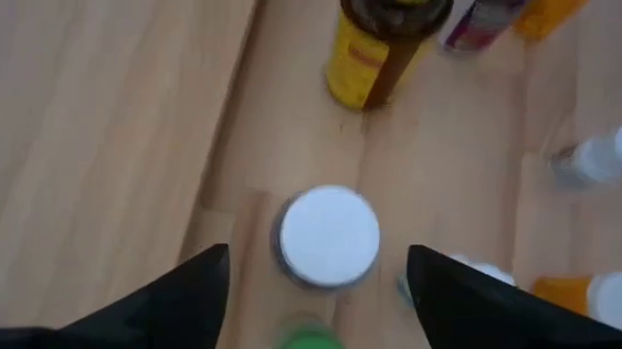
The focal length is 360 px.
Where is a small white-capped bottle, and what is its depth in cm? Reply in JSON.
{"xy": [596, 161], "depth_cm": 26.7}
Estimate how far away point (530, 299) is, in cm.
7.1
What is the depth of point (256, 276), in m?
0.289
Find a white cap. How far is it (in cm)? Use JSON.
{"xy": [328, 233], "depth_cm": 17.8}
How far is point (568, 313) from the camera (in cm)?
6.6
